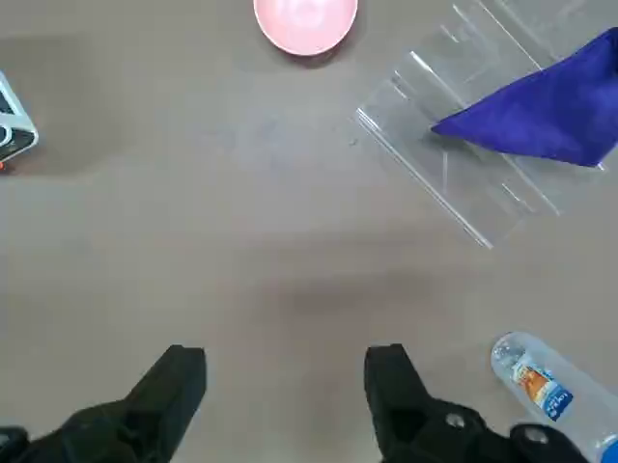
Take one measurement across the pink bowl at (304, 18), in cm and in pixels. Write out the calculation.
Actual span ≈ 12.2 cm
Edges: (260, 28), (351, 28)
Span in pixels = 351 − 260 = 91 px
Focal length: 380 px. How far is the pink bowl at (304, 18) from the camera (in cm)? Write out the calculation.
Distance = focal length × actual span / span in pixels = 380 × 12.2 / 91 = 50.9 cm
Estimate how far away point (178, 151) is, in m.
0.56
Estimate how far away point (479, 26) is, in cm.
52.2
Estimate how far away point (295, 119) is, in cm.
55.0
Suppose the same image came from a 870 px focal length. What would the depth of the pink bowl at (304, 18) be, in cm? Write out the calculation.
Distance = focal length × actual span / span in pixels = 870 × 12.2 / 91 = 116.6 cm
